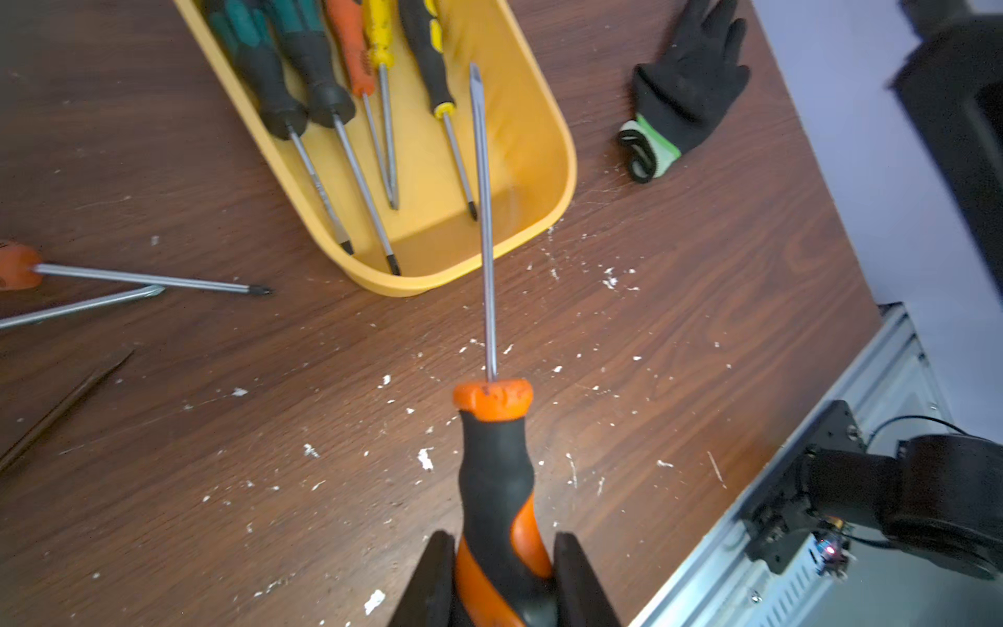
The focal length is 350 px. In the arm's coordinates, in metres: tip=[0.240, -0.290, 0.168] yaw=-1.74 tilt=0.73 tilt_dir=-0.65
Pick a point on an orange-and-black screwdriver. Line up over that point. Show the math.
Orange-and-black screwdriver: at (503, 573)
Spot straight below the gripper: (502, 538)
Offset right in the picture ≈ -0.011 m
Offset up in the picture ≈ 0.003 m
Picture right, in the arm's axes = (cos(yaw), sin(yaw)) = (cos(-1.74), sin(-1.74)) = (-0.168, -0.986)
Picture up, in the arm's axes = (-sin(yaw), cos(yaw)) = (0.986, -0.168)
Move = offset right · picture right + offset up · picture up = -0.011 · (-0.168, -0.986) + 0.003 · (0.986, -0.168) = (0.005, 0.010) m
Target = tip + move = (0.240, -0.290) + (0.005, 0.010) = (0.245, -0.280) m
Length of the move = √(0.005² + 0.010²) = 0.011 m
Already lined up (within 0.02 m)? 0.011 < 0.02, so yes
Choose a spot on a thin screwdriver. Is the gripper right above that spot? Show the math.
Thin screwdriver: at (426, 33)
Spot straight below the gripper: (502, 538)
Offset right in the picture ≈ -0.007 m
Offset up in the picture ≈ 0.267 m
Picture right, in the arm's axes = (cos(yaw), sin(yaw)) = (cos(-1.74), sin(-1.74)) = (-0.168, -0.986)
Picture up, in the arm's axes = (-sin(yaw), cos(yaw)) = (0.986, -0.168)
Move = offset right · picture right + offset up · picture up = -0.007 · (-0.168, -0.986) + 0.267 · (0.986, -0.168) = (0.264, -0.038) m
Target = tip + move = (0.240, -0.290) + (0.264, -0.038) = (0.504, -0.328) m
Length of the move = √(0.264² + (-0.038)²) = 0.267 m
Lined up (within 0.02 m)? 0.267 ≥ 0.02, so no
